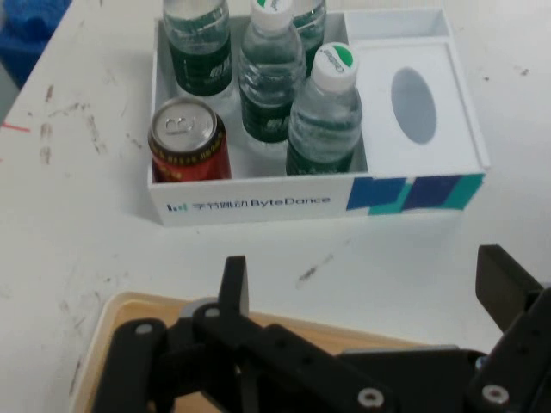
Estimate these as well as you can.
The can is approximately 2.5 inches in width.
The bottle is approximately 2.1 inches in width.
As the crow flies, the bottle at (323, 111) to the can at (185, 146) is 4.4 inches.
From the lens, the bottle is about 15.4 inches away.
